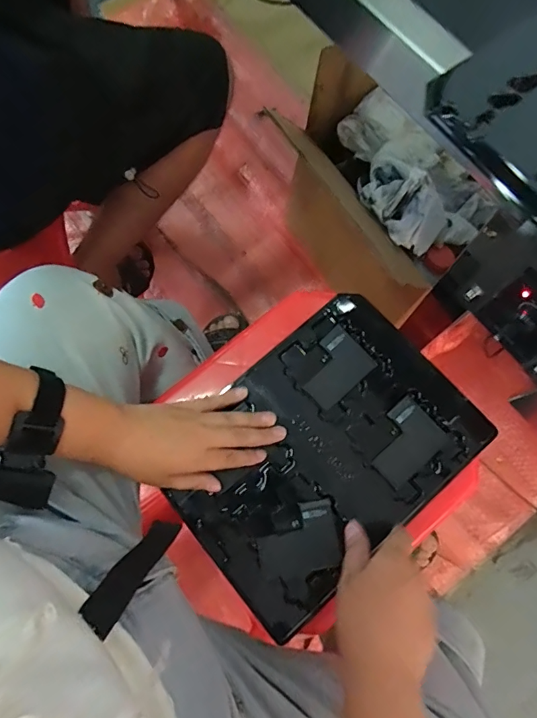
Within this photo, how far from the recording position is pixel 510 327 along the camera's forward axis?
0.376 meters

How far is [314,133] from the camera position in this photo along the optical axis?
86.3 cm

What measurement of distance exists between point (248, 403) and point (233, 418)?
36 mm

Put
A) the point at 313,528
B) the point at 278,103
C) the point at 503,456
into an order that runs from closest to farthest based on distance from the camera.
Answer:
the point at 313,528, the point at 503,456, the point at 278,103

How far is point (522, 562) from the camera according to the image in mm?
943

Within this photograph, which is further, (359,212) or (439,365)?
(439,365)

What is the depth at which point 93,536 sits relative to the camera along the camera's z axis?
0.372m

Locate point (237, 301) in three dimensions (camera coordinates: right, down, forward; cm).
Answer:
(-7.7, -14.1, 109.7)

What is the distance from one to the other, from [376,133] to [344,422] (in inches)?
23.82

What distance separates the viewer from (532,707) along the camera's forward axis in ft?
2.989

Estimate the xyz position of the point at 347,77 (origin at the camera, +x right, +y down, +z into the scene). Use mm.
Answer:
(141, -503, 801)

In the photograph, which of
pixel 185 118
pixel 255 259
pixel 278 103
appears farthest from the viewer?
pixel 278 103

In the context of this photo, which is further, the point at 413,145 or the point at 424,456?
the point at 413,145

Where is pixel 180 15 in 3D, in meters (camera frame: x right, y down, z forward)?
(-0.246, -0.955, 1.228)

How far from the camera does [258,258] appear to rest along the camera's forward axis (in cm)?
111.5

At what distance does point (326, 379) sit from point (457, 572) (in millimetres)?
684

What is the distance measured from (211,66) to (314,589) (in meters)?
0.688

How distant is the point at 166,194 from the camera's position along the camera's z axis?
778mm

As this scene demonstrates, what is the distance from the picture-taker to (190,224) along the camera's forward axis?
3.853 feet

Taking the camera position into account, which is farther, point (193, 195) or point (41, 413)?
point (193, 195)

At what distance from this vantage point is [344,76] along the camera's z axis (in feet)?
2.598

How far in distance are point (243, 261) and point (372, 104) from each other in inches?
17.89

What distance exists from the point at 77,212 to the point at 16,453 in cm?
88.5
